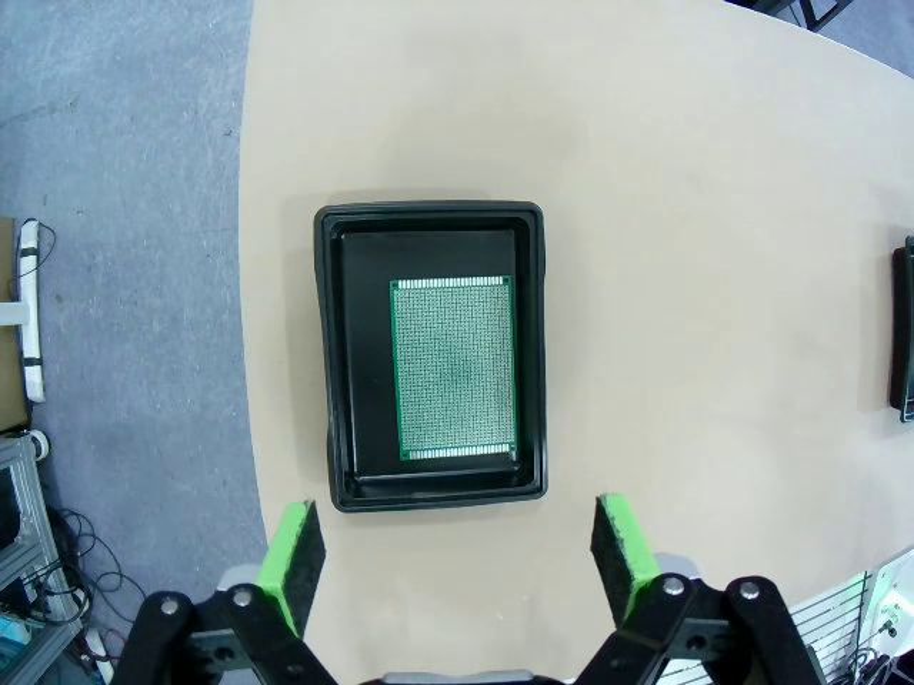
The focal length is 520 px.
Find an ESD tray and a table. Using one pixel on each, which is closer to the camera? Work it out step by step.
ESD tray: at (327, 357), depth ≈ 29.9 cm
Table: at (687, 286), depth ≈ 35.9 cm
Compare the depths: 29.9 < 35.9
Closer: ESD tray
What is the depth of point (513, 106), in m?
0.331
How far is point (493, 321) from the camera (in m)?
0.339
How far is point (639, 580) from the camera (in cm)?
9.6
